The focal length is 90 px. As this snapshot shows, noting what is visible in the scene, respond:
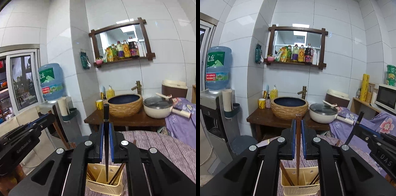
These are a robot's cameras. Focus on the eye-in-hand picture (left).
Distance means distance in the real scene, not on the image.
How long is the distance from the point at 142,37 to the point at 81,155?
1247 mm

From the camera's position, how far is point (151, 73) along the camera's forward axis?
3.090 feet

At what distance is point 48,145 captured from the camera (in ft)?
3.31

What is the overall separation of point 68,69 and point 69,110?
17.76 inches

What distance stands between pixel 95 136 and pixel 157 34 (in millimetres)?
1251

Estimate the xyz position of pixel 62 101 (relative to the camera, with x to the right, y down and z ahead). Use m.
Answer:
(-0.335, 0.031, 0.838)

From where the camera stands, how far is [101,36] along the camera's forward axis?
108.4cm

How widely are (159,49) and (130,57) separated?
0.39m

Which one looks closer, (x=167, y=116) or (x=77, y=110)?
(x=167, y=116)

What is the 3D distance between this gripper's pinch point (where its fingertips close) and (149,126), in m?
0.70

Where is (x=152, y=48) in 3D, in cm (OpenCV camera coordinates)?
(62.4, -59.7, 83.8)

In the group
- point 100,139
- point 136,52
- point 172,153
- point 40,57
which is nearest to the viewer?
point 100,139

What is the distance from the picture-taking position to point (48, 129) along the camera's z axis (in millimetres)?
1036

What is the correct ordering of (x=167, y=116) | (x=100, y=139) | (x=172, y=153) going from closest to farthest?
(x=100, y=139) → (x=172, y=153) → (x=167, y=116)

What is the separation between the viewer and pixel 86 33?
1059mm

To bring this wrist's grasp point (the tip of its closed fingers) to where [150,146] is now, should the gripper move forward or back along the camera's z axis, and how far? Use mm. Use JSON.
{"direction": "forward", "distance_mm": 286}

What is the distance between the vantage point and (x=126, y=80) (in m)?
1.11

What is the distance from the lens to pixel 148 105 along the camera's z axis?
0.68 m

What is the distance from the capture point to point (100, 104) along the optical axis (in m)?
1.18

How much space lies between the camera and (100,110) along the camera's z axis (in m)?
1.14

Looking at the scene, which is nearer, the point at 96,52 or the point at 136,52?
the point at 136,52

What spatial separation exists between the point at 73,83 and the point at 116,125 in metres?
0.62

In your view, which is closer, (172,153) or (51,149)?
(172,153)

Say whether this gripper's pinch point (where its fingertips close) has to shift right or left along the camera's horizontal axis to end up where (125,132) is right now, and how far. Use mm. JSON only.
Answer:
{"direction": "right", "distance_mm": 178}

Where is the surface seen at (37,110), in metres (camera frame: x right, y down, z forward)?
(-0.762, 0.148, 0.973)

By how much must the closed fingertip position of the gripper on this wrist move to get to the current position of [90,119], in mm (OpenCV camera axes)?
(-101, 184, 846)

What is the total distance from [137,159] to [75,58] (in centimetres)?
101.9
